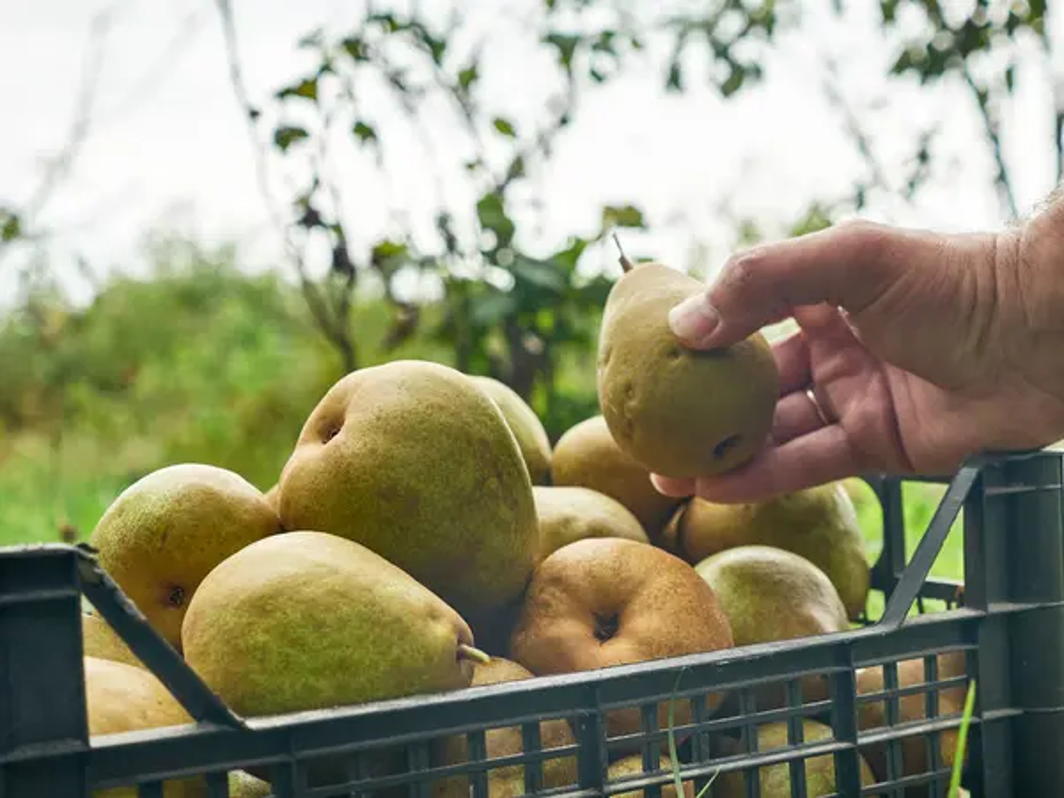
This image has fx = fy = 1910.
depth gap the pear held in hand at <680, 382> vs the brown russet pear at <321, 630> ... 0.13 m
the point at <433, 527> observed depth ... 0.70 m
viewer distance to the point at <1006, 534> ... 0.72 m
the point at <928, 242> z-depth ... 0.75 m
